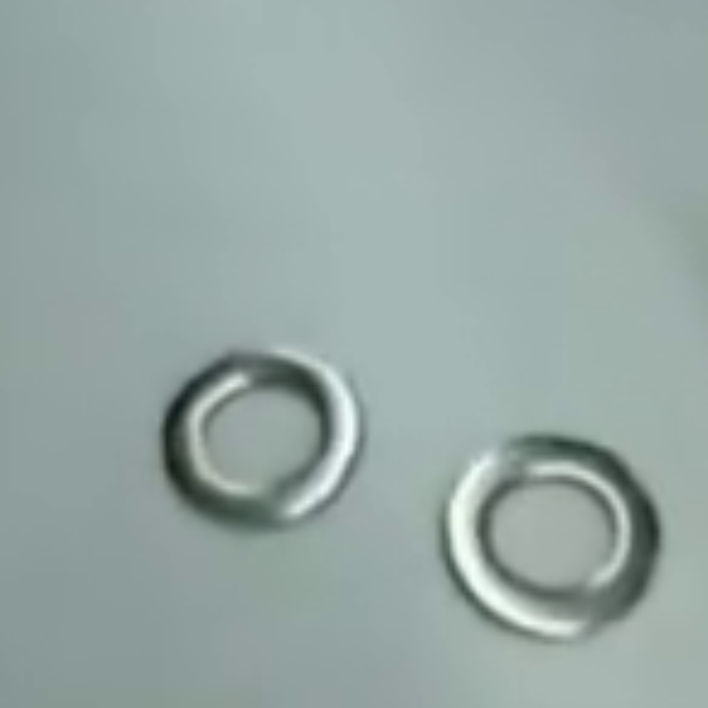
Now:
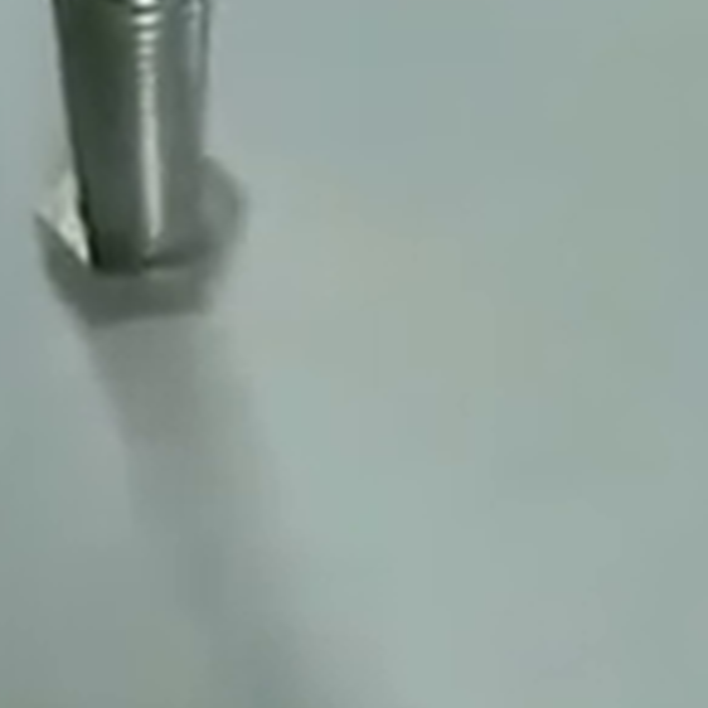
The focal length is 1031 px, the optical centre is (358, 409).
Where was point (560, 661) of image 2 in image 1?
out of view
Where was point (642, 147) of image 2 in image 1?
out of view
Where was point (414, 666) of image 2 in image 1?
out of view
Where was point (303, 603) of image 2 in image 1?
out of view
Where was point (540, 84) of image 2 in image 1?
out of view
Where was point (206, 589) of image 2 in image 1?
out of view
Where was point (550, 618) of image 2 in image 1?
out of view
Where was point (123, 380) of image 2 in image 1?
out of view
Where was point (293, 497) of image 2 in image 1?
out of view
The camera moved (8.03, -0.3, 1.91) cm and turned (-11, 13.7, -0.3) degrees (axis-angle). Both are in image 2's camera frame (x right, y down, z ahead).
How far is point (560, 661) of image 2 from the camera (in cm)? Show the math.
Same point in image 1: out of view, so can't triangulate
Estimated depth ≈ 15.3 cm
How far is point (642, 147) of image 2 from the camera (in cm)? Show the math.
Same point in image 1: out of view, so can't triangulate
Estimated depth ≈ 19.5 cm
